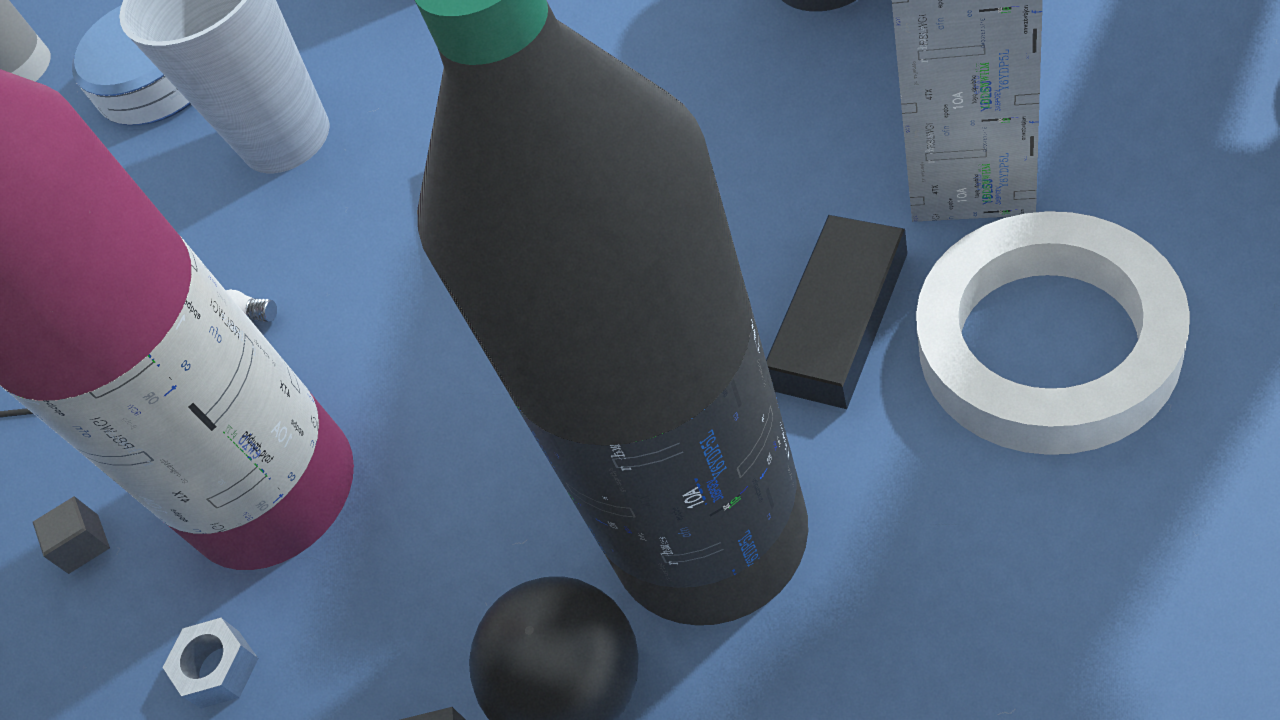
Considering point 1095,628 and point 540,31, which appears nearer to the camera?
point 540,31

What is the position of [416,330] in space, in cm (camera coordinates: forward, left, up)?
(66.6, 11.5, 1.5)

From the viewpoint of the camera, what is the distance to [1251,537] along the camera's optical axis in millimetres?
510

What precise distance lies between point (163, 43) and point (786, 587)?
16.31 inches

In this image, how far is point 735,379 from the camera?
16.63 inches

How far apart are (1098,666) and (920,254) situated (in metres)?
0.212

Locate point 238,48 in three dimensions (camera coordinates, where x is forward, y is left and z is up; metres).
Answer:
(0.674, 0.209, 0.162)

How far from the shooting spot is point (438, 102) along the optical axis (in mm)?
346

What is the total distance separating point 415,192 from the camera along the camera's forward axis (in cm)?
72.1

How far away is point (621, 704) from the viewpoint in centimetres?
49.8

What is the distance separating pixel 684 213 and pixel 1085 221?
291 mm

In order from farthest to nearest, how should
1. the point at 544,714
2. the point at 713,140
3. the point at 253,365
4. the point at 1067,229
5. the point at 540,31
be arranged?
the point at 713,140, the point at 1067,229, the point at 253,365, the point at 544,714, the point at 540,31

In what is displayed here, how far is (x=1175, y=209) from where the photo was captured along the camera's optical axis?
60.1cm

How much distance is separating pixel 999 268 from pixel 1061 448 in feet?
0.300

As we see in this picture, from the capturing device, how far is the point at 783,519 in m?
0.510

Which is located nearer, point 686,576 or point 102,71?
point 686,576

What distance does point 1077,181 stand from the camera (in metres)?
0.622
